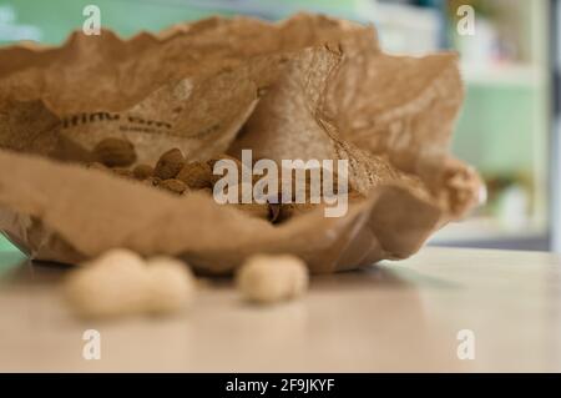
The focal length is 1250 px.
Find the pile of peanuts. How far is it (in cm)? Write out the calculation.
Position in the image: (186, 176)
Endpoints: (94, 151), (316, 206)
Size in the image = sqrt((316 - 94)^2 + (206 - 151)^2) = 229 px
True size ≈ 10.0 cm
Distance from the camera = focal length * true size / size in the image = 1250 * 10.0 / 229 = 54.6 cm
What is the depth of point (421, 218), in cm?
50.6
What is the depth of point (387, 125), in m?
0.52
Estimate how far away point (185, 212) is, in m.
0.49
